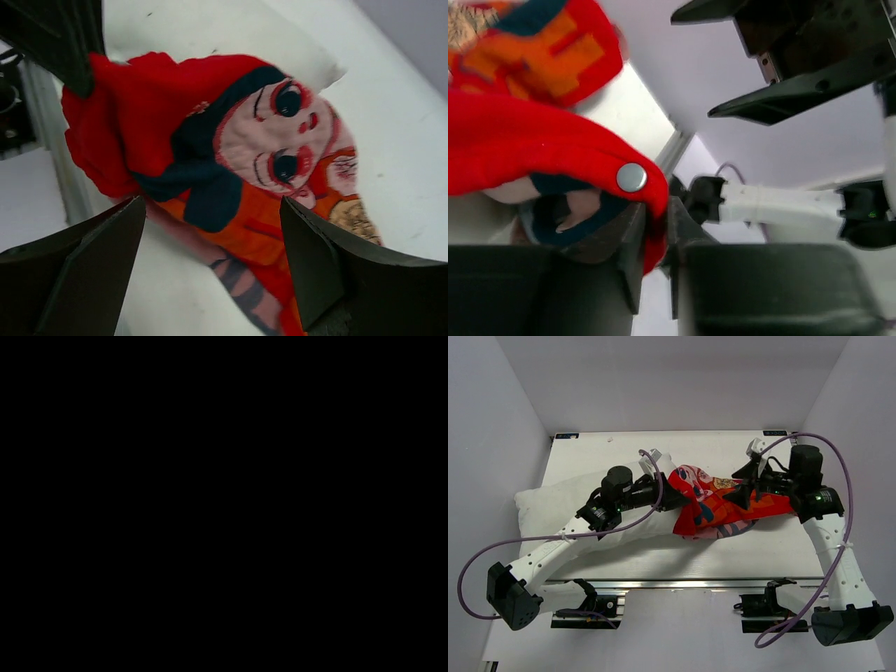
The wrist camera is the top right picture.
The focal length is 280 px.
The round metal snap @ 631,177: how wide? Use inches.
Probably around 0.6 inches.
